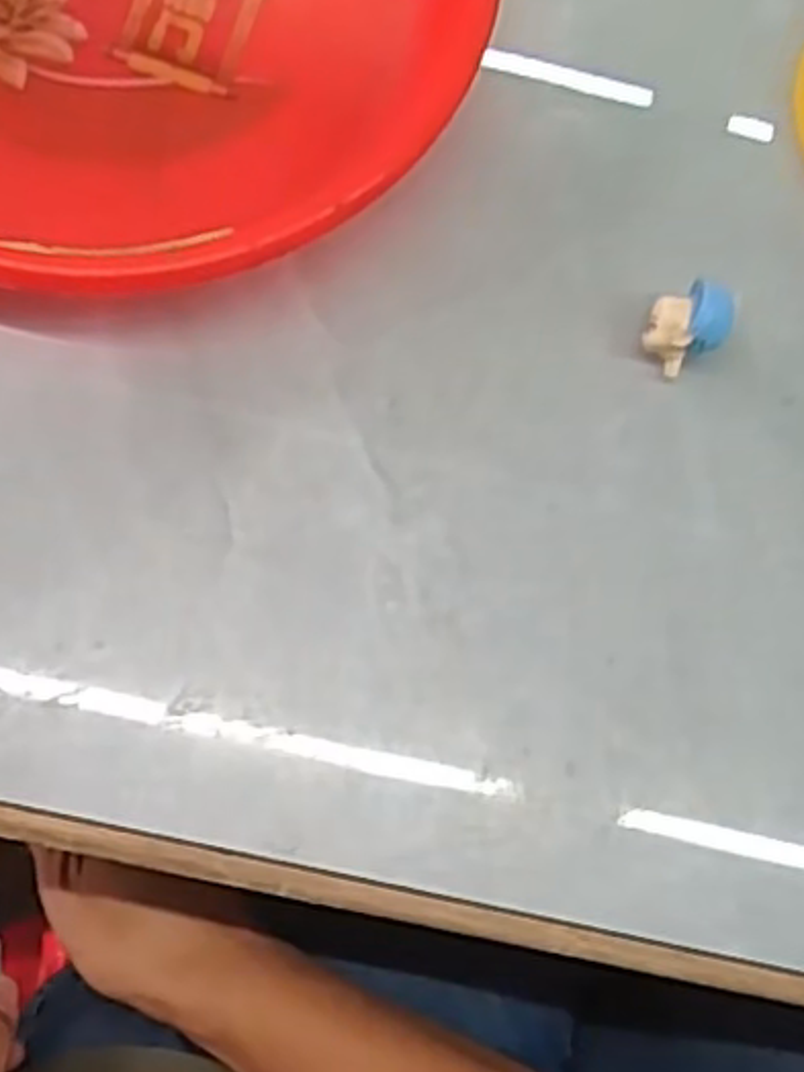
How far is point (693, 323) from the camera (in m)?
0.376
